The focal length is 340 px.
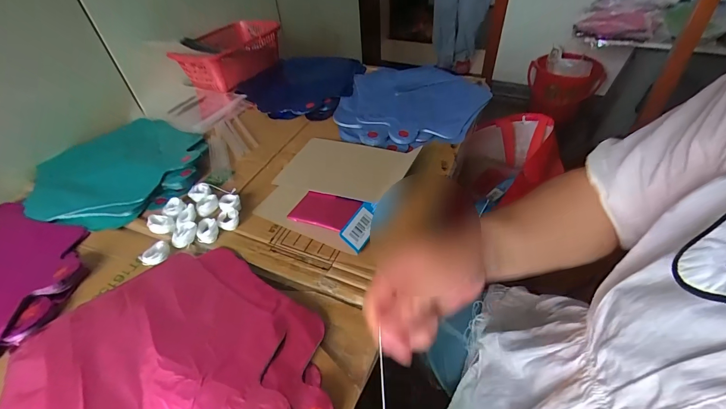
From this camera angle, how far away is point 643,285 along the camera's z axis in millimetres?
225

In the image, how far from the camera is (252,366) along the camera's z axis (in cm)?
27.8

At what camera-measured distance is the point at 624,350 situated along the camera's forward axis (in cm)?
22.2

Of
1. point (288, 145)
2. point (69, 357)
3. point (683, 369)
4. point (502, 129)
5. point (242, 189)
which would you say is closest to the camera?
point (683, 369)

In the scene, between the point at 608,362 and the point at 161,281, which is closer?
the point at 608,362

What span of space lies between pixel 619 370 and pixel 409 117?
0.431 m

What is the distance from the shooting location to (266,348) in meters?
0.290

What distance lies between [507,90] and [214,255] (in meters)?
2.711

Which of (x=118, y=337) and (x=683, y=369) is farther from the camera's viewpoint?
(x=118, y=337)

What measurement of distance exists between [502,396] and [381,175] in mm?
318

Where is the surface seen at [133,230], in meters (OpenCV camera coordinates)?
(-0.288, 0.032, 0.429)

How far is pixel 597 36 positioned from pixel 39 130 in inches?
86.55

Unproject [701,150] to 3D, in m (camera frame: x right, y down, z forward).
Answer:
(0.240, -0.038, 0.242)

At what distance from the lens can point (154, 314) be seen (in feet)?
1.053

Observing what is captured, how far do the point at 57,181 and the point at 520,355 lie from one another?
66.4 cm

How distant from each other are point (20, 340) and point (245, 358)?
226 mm

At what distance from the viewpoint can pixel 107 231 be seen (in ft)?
1.391

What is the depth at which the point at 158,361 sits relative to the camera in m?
0.288

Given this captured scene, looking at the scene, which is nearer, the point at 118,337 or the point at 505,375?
the point at 118,337

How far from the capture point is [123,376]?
0.934 ft

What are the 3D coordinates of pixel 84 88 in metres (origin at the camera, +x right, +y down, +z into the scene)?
(-0.502, -0.209, 0.618)

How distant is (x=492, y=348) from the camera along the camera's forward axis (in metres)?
0.418

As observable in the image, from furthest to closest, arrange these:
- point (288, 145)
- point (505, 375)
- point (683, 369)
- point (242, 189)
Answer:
point (288, 145) → point (242, 189) → point (505, 375) → point (683, 369)
